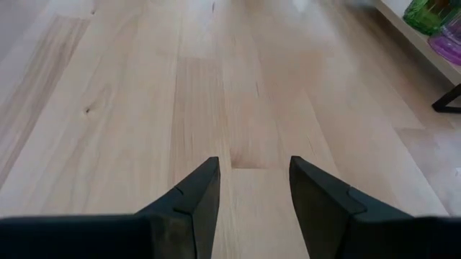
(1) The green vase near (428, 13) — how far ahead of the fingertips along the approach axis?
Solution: I'd say 26.4 centimeters.
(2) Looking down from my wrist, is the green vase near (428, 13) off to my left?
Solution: no
